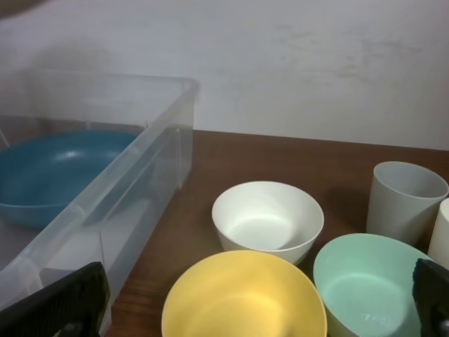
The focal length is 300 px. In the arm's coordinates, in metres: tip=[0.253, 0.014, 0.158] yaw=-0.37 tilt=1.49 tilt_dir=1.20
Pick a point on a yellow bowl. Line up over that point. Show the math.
Yellow bowl: pixel (242, 295)
Going straight down, the gripper lands: below the picture
Error right in the picture ≈ -0.004 m
Error up in the picture ≈ 0.121 m
Picture right, in the arm's axes = (cos(yaw), sin(yaw)) = (cos(-0.37), sin(-0.37)) = (0.932, -0.362)
Picture up, in the arm's axes = (-sin(yaw), cos(yaw)) = (0.362, 0.932)
Move = error right × picture right + error up × picture up = -0.004 × (0.932, -0.362) + 0.121 × (0.362, 0.932) = (0.040, 0.114) m
New position = tip + move = (0.253, 0.014) + (0.040, 0.114) = (0.293, 0.128) m
Distance to move = √(0.040² + 0.114²) = 0.121 m
Already lined up (within 0.02 m)? 0.121 ≥ 0.02, so no
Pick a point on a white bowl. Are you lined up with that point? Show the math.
White bowl: pixel (267, 214)
Going straight down, the gripper lands: below the picture
Error right in the picture ≈ 0.023 m
Error up in the picture ≈ 0.239 m
Picture right, in the arm's axes = (cos(yaw), sin(yaw)) = (cos(-0.37), sin(-0.37)) = (0.932, -0.362)
Picture up, in the arm's axes = (-sin(yaw), cos(yaw)) = (0.362, 0.932)
Move = error right × picture right + error up × picture up = 0.023 × (0.932, -0.362) + 0.239 × (0.362, 0.932) = (0.108, 0.214) m
New position = tip + move = (0.253, 0.014) + (0.108, 0.214) = (0.361, 0.228) m
Distance to move = √(0.108² + 0.214²) = 0.240 m
Lined up (within 0.02 m)? 0.240 ≥ 0.02, so no
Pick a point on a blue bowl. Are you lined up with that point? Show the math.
Blue bowl: pixel (26, 183)
Going straight down, the gripper lands: below the picture
Error right in the picture ≈ -0.296 m
Error up in the picture ≈ 0.267 m
Picture right, in the arm's axes = (cos(yaw), sin(yaw)) = (cos(-0.37), sin(-0.37)) = (0.932, -0.362)
Picture up, in the arm's axes = (-sin(yaw), cos(yaw)) = (0.362, 0.932)
Move = error right × picture right + error up × picture up = -0.296 × (0.932, -0.362) + 0.267 × (0.362, 0.932) = (-0.179, 0.356) m
New position = tip + move = (0.253, 0.014) + (-0.179, 0.356) = (0.074, 0.370) m
Distance to move = √((-0.179)² + 0.356²) = 0.398 m
Lined up (within 0.02 m)? 0.398 ≥ 0.02, so no
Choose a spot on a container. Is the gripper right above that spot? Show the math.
Container: pixel (120, 94)
Going straight down, the gripper lands: below the picture
Error right in the picture ≈ -0.202 m
Error up in the picture ≈ 0.383 m
Picture right, in the arm's axes = (cos(yaw), sin(yaw)) = (cos(-0.37), sin(-0.37)) = (0.932, -0.362)
Picture up, in the arm's axes = (-sin(yaw), cos(yaw)) = (0.362, 0.932)
Move = error right × picture right + error up × picture up = -0.202 × (0.932, -0.362) + 0.383 × (0.362, 0.932) = (-0.050, 0.430) m
New position = tip + move = (0.253, 0.014) + (-0.050, 0.430) = (0.203, 0.444) m
Distance to move = √((-0.050)² + 0.430²) = 0.433 m
Lined up (within 0.02 m)? 0.433 ≥ 0.02, so no
